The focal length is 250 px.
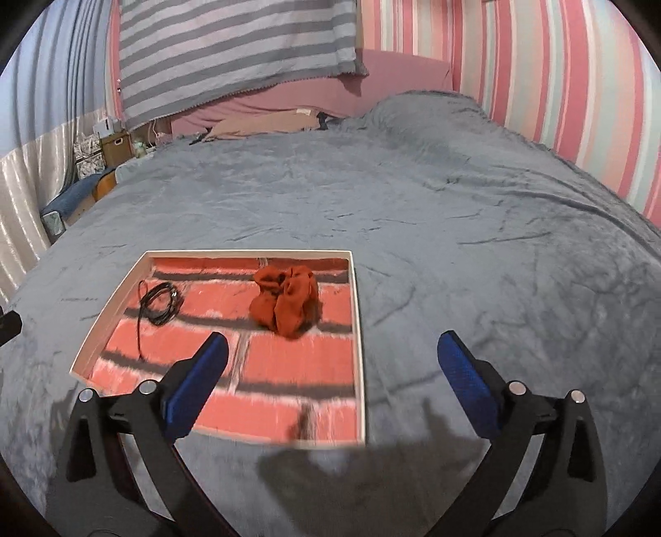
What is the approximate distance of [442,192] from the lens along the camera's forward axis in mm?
546

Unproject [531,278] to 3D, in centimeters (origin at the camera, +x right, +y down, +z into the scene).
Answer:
(28.5, 2.2, 28.0)

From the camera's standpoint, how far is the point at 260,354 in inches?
9.78

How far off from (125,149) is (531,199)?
2.44 metres

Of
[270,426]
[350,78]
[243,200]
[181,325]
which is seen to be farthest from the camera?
[350,78]

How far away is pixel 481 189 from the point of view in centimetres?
48.5

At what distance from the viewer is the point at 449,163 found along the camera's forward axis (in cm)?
62.0

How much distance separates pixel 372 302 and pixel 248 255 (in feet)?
0.58

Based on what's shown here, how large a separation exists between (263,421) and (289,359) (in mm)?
72

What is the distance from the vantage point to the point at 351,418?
19.6 centimetres

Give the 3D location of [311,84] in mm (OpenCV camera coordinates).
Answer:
(-117, -1127, 1327)

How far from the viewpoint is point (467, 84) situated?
47.88 inches

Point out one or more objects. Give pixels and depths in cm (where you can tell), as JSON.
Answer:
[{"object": "black cord bracelet", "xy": [162, 305]}, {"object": "shallow tray", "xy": [354, 330]}, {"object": "orange scrunchie", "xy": [287, 304], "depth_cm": 25.2}]

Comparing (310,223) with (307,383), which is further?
(310,223)

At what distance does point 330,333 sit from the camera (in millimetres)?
271

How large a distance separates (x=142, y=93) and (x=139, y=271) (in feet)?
5.84

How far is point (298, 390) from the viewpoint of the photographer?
0.22 m

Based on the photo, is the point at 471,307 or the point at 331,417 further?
the point at 471,307
